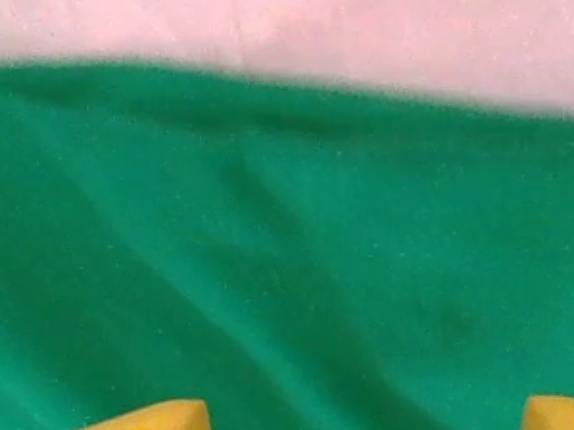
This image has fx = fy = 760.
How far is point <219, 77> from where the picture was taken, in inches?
roughly 7.2 in
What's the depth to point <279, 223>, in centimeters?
roughly 16.9 cm
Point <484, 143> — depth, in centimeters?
roughly 15.6 cm
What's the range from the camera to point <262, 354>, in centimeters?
roughly 17.0 cm
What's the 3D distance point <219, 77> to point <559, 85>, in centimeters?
roughly 7.9 cm
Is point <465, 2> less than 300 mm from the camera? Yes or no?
yes
